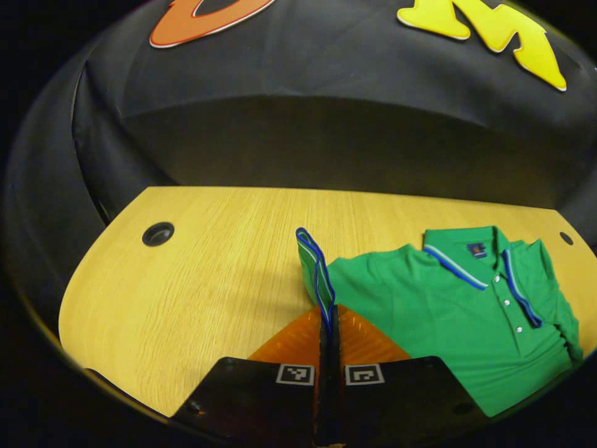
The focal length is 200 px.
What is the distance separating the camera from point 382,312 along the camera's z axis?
0.15 m

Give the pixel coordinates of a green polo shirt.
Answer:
(451, 305)

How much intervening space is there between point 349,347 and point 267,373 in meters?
0.04

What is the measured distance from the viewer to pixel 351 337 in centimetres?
8.5

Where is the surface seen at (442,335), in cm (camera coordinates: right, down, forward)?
(13.1, 12.0, 12.2)

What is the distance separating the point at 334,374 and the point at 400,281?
0.495 ft

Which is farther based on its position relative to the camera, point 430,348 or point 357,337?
point 430,348

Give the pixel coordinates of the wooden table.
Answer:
(202,292)

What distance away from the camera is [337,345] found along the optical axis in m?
0.08

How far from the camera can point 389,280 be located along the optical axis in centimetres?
17.9

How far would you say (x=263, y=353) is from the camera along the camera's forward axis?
0.246ft

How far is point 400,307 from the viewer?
151 millimetres

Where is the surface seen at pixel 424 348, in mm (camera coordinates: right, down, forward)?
(109, 129, 119)

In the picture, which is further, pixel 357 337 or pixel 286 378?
pixel 357 337

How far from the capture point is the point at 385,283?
0.583 feet

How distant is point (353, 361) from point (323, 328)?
0.128ft

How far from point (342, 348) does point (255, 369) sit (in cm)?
4.3

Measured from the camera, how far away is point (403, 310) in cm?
14.9

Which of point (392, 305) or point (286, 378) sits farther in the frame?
point (392, 305)
